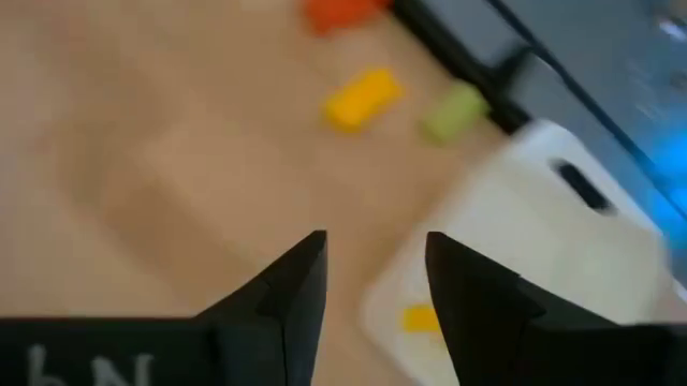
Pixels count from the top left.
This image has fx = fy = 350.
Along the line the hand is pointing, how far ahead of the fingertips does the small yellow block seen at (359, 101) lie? 19.5 centimeters
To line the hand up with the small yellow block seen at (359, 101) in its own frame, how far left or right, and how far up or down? 0.3 centimeters right / 2.7 centimeters up
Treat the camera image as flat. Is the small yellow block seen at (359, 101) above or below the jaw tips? above
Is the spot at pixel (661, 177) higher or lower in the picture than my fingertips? higher
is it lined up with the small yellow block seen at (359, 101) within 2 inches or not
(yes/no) yes
